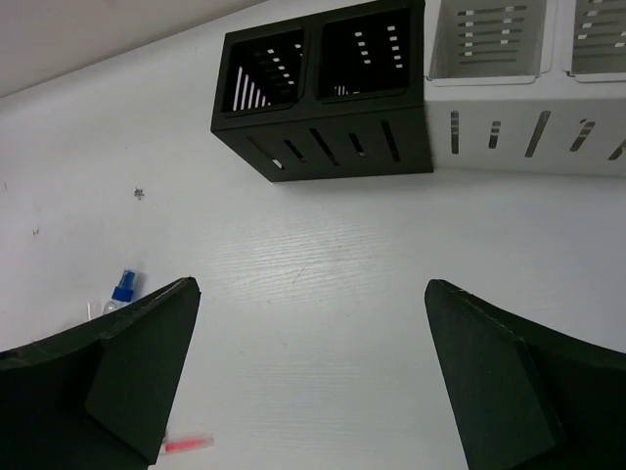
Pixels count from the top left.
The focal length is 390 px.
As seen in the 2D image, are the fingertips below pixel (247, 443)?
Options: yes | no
no
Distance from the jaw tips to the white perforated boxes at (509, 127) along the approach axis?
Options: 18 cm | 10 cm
18 cm
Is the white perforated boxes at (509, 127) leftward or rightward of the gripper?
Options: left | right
right
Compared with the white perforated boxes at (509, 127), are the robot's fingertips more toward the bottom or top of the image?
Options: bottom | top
bottom
